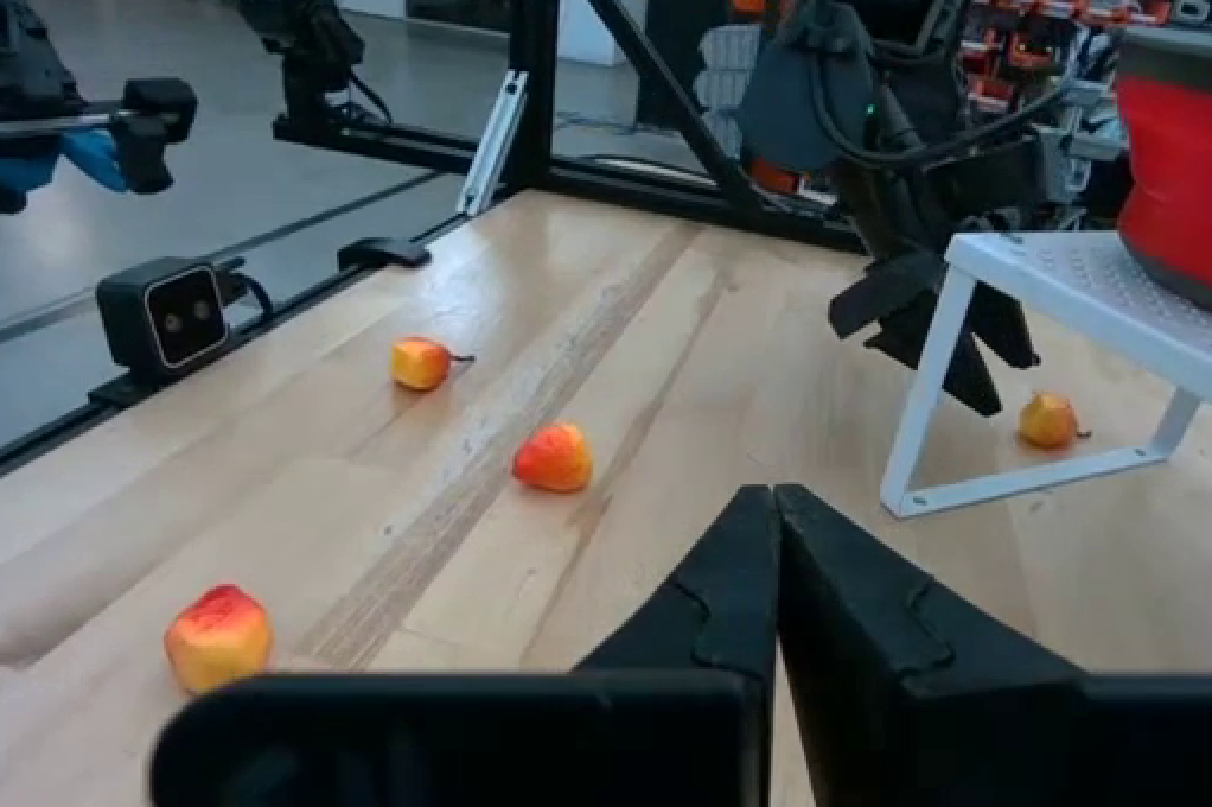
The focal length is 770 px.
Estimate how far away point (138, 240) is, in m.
2.51
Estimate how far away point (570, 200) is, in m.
0.75
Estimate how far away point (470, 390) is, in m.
0.41
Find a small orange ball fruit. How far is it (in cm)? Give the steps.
Location: (551, 466)
Opposite edges: (515, 458), (591, 458)
Span in pixels = 591 − 515 = 76 px
Physical span ≈ 3.4 cm
Depth = focal length × physical span / span in pixels = 770 × 3.4 / 76 = 34.4 cm
